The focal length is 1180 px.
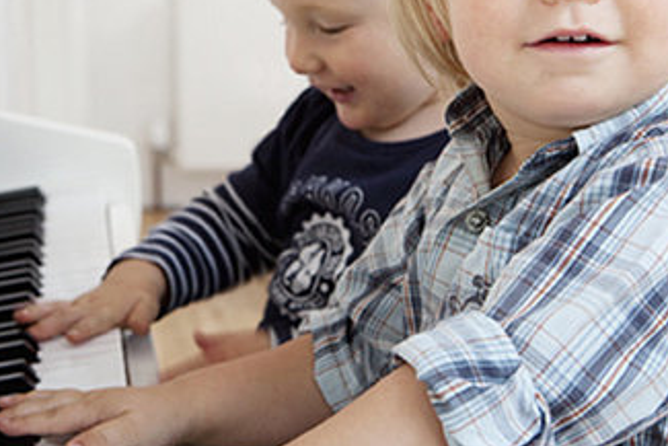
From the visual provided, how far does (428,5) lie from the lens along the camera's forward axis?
89 cm

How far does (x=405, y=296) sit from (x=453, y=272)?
0.21ft

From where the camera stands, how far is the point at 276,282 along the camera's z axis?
1.23 metres

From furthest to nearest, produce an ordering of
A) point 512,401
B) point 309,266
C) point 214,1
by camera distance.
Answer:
point 214,1
point 309,266
point 512,401

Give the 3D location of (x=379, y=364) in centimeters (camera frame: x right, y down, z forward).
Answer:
(4, 11, 94)

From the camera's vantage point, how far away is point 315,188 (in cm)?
121

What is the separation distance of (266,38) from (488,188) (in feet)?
5.94

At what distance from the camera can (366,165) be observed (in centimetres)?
117

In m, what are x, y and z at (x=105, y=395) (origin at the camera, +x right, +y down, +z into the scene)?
(-0.17, 0.13, 0.88)

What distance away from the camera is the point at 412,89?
3.83ft

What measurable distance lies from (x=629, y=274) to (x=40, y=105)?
221 centimetres

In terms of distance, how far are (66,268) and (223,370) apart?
302 millimetres

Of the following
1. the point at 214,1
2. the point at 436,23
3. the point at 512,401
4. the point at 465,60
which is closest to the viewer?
the point at 512,401

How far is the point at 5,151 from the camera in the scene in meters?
1.42

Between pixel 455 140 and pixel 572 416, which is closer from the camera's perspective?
pixel 572 416

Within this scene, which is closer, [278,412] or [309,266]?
[278,412]

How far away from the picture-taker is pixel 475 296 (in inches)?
30.8

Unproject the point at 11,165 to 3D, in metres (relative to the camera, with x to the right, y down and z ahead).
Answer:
(-0.40, -0.07, 1.42)

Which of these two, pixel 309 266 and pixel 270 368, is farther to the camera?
pixel 309 266

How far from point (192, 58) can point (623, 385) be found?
207 centimetres

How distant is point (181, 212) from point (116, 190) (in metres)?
0.13

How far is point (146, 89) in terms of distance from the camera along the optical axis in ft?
9.30

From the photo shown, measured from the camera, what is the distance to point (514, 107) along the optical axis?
768 mm
